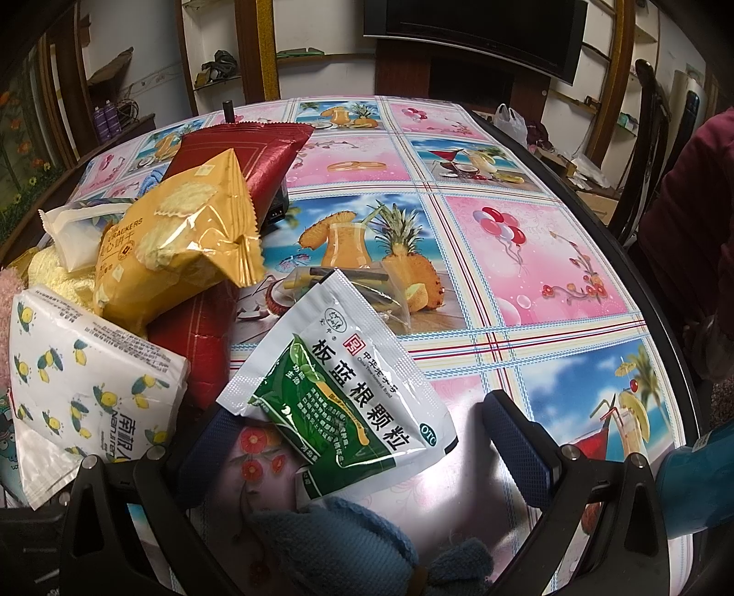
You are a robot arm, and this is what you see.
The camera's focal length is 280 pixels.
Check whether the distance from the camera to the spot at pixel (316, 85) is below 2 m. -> Yes.
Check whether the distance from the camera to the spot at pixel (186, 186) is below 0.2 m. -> Yes.
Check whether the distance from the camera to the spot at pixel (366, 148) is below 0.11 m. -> No.
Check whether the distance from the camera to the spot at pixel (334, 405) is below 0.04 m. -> No.
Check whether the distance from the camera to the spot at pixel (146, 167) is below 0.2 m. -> No.
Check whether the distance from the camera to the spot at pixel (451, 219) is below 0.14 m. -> No.
